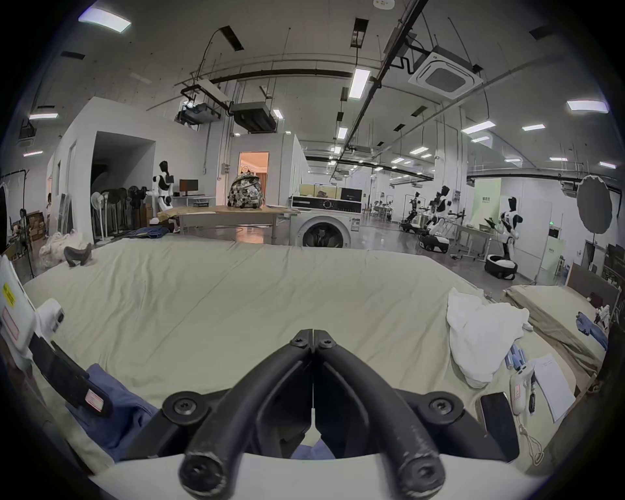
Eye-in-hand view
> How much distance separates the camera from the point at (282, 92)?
Estimated at 530.9 centimeters.
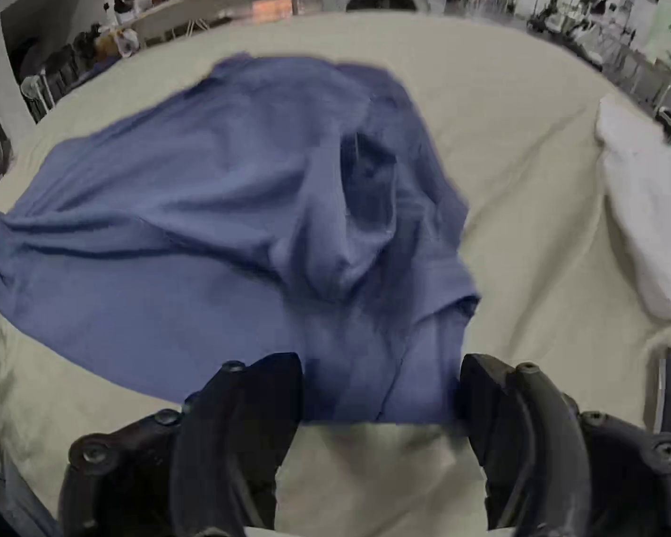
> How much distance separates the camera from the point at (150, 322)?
Estimated at 14.1 centimeters.
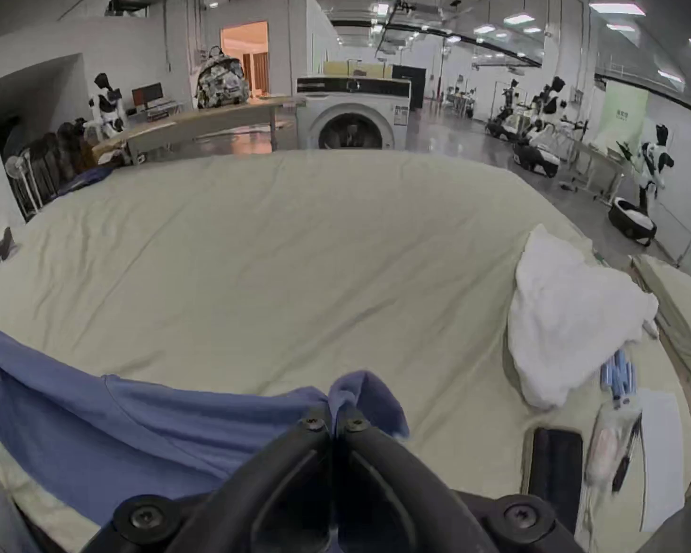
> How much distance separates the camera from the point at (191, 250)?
Estimated at 41.9 centimeters.
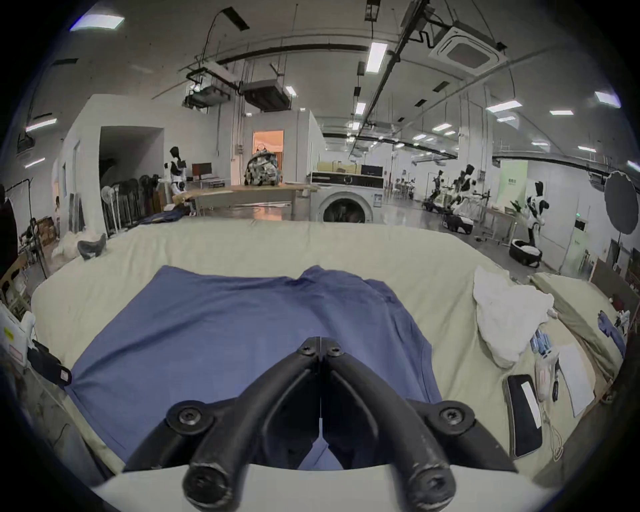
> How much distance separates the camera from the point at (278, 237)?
Estimated at 74.5 centimeters.
